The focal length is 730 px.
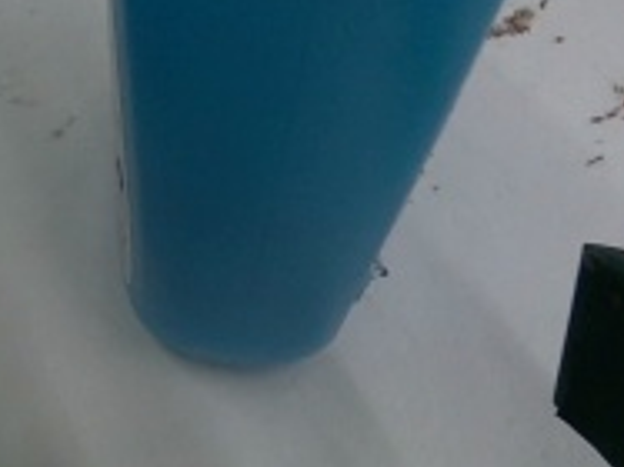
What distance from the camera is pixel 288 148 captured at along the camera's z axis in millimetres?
82

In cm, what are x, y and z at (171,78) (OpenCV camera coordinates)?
(-1.5, -1.6, 7.5)

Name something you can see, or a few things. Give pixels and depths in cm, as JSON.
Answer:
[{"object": "blue bottle", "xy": [315, 81], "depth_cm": 7.3}]

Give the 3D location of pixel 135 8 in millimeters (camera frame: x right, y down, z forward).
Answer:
(-18, -23, 70)

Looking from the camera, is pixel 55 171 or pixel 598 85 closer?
pixel 55 171

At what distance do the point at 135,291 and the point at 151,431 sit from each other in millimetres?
27

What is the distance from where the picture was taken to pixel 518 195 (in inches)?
6.89

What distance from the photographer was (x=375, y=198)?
9.6 cm

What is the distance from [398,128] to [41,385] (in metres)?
0.088

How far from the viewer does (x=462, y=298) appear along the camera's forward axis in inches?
6.26

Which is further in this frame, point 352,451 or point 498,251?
point 498,251

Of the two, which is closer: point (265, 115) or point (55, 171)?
point (265, 115)

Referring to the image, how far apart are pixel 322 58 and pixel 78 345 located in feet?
0.300

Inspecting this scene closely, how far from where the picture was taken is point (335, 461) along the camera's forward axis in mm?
137

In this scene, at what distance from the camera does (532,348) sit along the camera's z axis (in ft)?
0.512

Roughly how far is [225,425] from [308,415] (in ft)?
0.052

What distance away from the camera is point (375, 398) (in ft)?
0.475

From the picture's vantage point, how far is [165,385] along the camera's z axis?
13.8 centimetres
